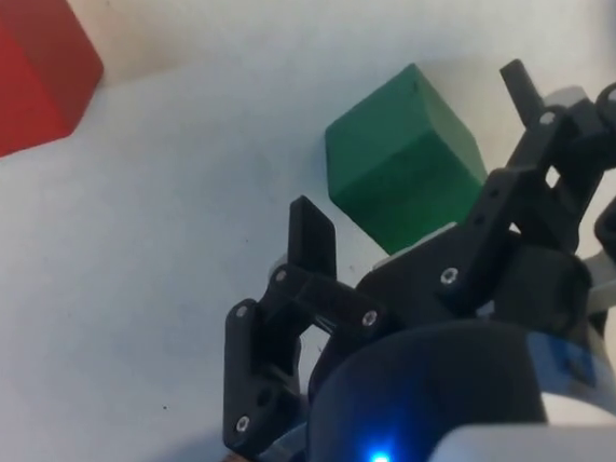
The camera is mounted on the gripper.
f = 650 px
Quick one: depth of point 392,174?
(A) 16.4 in
(B) 9.5 in
(C) 28.1 in
(B) 9.5 in
Checking: how far is point 375,17 from my camera right now?
(A) 6.1 in
(B) 10.2 in
(C) 2.2 in
(D) 3.7 in
(B) 10.2 in
please estimate depth for point 380,125
(A) 18.0 in
(B) 5.6 in
(C) 10.0 in
(D) 32.2 in
(C) 10.0 in
How far is point 375,17 away from point 392,174?
(A) 2.5 in
(B) 3.6 in
(C) 1.8 in
(D) 5.1 in
(A) 2.5 in
Let me know the depth of point 561,63.
(A) 10.7 in
(B) 5.2 in
(A) 10.7 in
